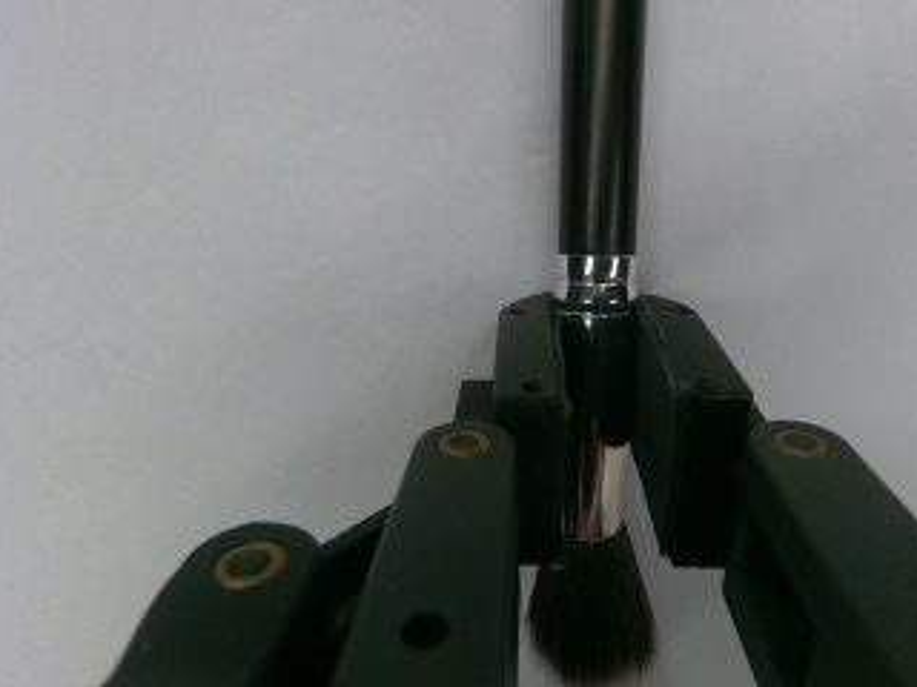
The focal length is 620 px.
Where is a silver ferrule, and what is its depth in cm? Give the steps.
Position in the image: (594, 279)
Edges: (557, 279), (634, 279)
Size in pixels = 634 - 557 = 77 px
Real size ~ 1.1 cm
Depth = focal length * real size / size in pixels = 620 * 1.1 / 77 = 8.9 cm
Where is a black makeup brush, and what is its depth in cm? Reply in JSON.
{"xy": [591, 608], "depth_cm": 9.2}
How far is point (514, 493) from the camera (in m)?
0.064
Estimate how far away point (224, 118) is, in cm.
10.2
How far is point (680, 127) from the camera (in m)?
0.102
